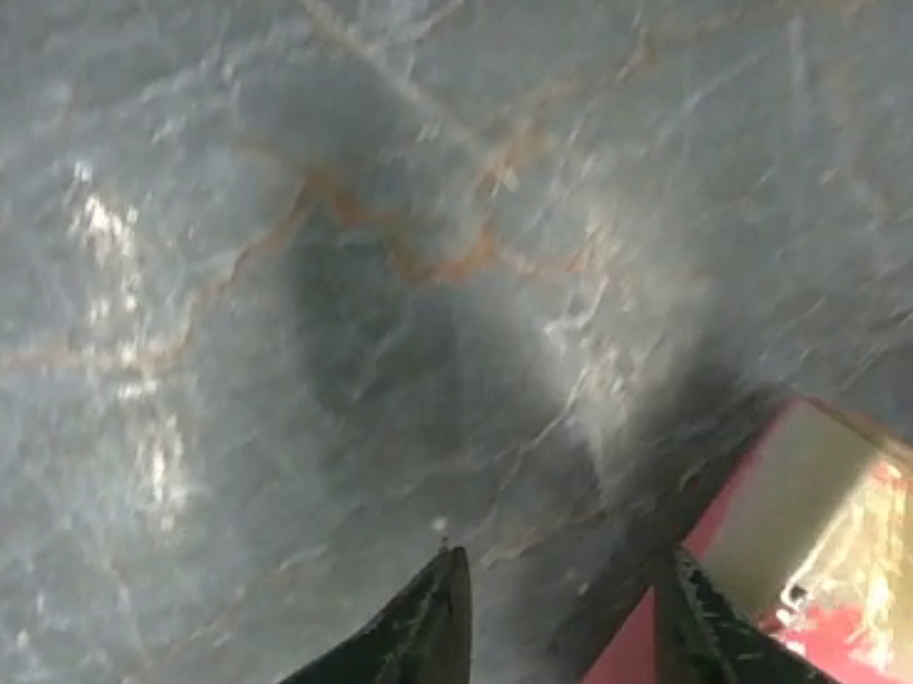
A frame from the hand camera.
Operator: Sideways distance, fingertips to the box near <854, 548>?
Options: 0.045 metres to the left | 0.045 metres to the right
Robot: 0.045 metres to the right
